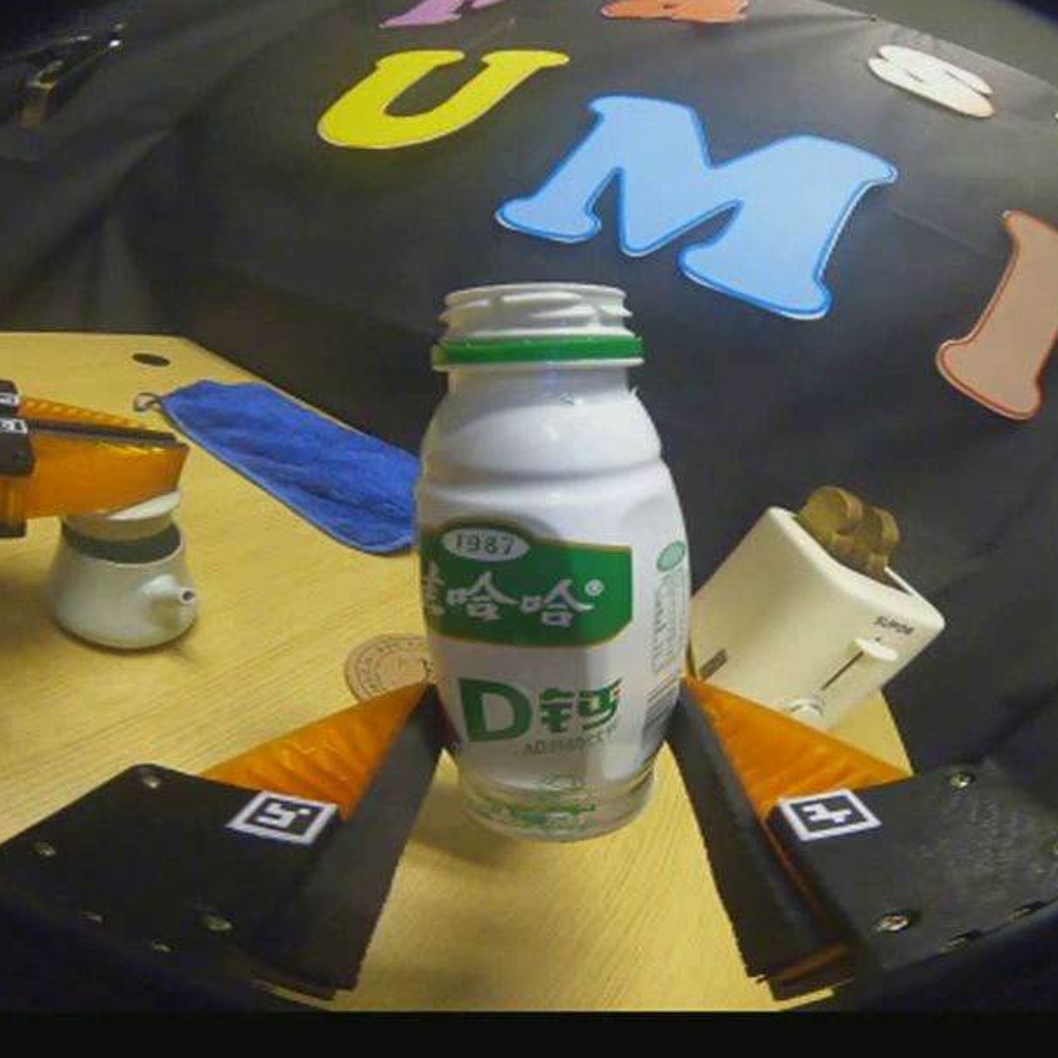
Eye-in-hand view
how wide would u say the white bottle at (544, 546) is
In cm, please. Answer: 5.6 cm
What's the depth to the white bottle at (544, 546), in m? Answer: 0.095 m
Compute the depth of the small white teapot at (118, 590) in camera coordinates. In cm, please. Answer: 18.1 cm
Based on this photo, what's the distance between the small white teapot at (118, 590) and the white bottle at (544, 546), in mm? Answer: 206 mm
